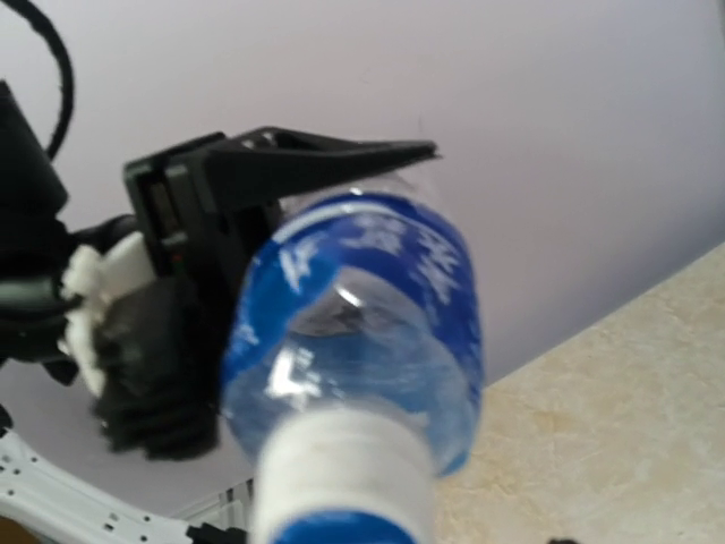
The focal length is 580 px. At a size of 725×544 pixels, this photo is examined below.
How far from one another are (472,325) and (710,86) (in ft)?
2.191

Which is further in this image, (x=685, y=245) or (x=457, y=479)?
(x=685, y=245)

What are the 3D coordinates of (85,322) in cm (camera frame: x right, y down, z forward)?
(-6.7, 1.2, 13.5)

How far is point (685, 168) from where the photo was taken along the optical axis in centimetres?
65.4

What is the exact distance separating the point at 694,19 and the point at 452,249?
628 millimetres

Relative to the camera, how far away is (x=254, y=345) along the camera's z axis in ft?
0.387

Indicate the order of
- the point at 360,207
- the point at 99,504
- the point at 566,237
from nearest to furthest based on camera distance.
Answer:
the point at 360,207, the point at 99,504, the point at 566,237

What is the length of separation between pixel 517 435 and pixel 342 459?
0.541 metres

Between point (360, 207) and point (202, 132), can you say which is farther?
point (202, 132)

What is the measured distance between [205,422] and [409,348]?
0.052 meters

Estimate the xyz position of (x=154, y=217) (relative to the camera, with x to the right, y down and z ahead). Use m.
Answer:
(-0.069, -0.019, 0.191)

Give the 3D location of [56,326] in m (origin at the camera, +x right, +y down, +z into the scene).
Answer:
(-0.124, 0.022, 0.221)

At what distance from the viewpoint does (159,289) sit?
0.481 feet

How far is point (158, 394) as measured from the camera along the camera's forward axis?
0.393 ft

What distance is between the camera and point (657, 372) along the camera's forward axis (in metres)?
0.561

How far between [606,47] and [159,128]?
0.465 meters

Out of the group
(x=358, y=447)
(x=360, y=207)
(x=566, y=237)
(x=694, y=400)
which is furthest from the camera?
(x=566, y=237)

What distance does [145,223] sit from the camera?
190mm

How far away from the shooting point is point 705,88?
2.009ft

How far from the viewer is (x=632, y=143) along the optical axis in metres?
0.623

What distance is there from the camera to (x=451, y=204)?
0.605m

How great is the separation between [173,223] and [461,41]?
1.414 ft

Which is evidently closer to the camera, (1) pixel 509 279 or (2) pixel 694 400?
(2) pixel 694 400
